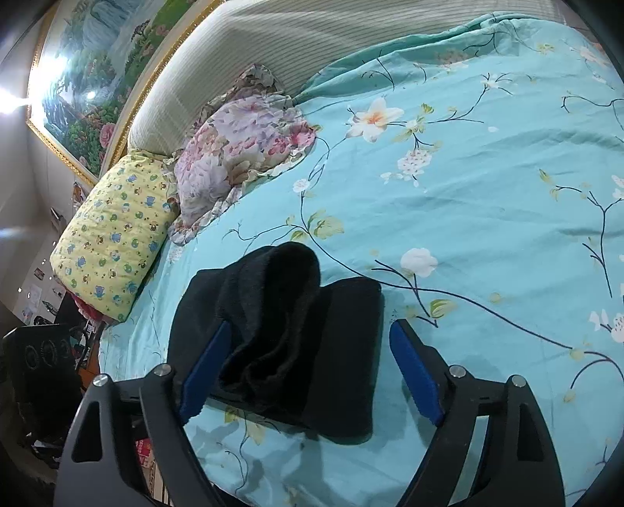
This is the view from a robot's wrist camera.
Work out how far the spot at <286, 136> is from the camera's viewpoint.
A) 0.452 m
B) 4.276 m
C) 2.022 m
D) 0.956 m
A

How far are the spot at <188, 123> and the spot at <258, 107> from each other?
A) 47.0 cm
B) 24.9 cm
B

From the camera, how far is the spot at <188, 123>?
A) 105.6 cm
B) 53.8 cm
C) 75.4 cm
B

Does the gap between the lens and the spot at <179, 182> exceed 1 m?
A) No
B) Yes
A

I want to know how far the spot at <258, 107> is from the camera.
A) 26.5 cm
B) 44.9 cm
B

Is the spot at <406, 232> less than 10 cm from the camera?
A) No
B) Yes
A

